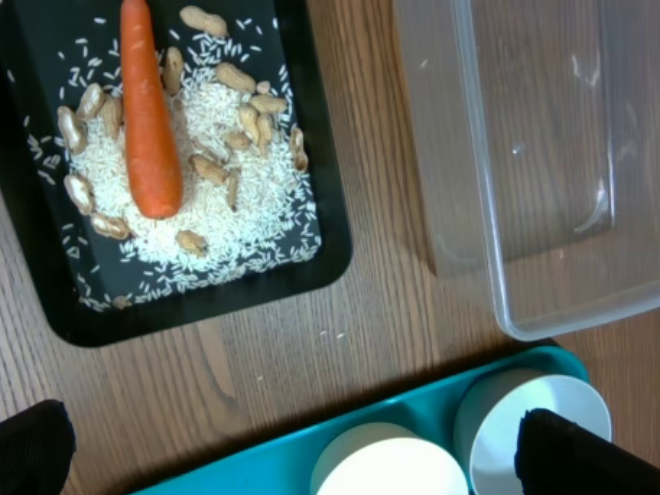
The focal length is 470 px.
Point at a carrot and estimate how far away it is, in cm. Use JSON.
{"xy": [148, 114], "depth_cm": 26.7}
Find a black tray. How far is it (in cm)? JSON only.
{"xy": [192, 300], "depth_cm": 31.2}
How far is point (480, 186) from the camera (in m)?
0.242
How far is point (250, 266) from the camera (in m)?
0.322
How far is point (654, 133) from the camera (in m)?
0.331
